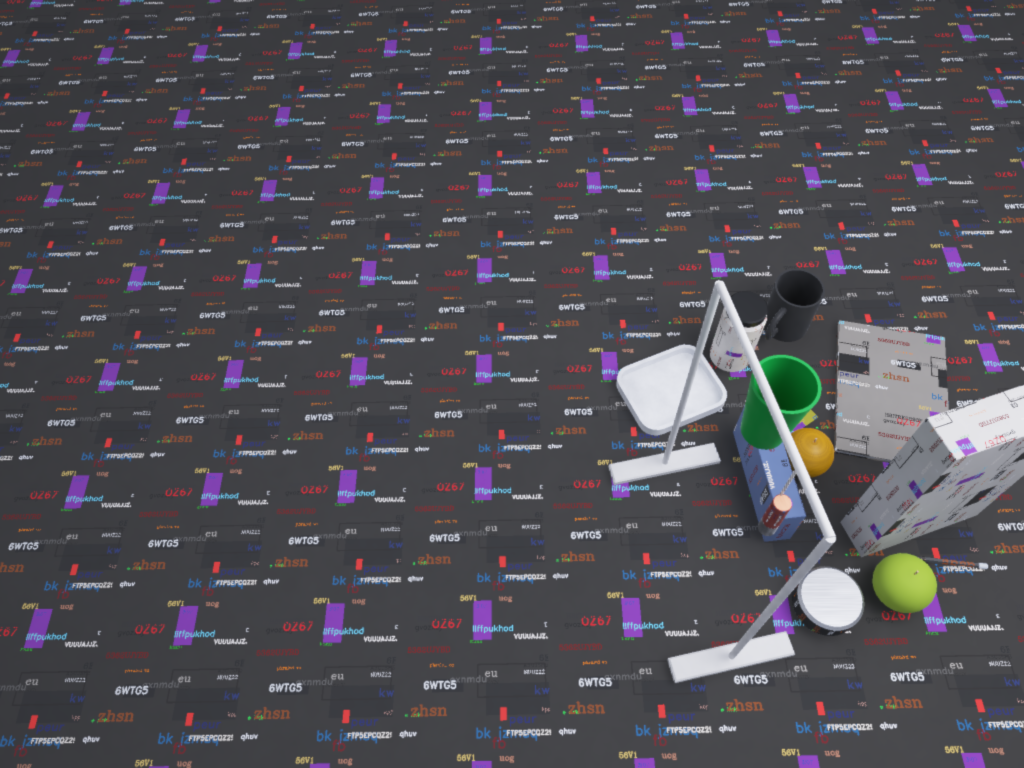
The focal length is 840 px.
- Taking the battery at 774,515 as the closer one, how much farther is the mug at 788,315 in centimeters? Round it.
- Something like 47 cm.
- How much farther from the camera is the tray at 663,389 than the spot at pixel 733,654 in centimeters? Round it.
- The tray at 663,389 is farther by 24 cm.
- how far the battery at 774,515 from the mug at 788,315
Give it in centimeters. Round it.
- Somewhere around 55 cm.
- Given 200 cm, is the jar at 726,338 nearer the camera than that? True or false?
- True
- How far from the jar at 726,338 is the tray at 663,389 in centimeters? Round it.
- That's roughly 12 cm.
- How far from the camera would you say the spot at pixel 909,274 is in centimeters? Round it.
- I'd estimate 140 cm.
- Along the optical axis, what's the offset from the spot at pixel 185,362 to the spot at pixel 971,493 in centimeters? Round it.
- About -29 cm.
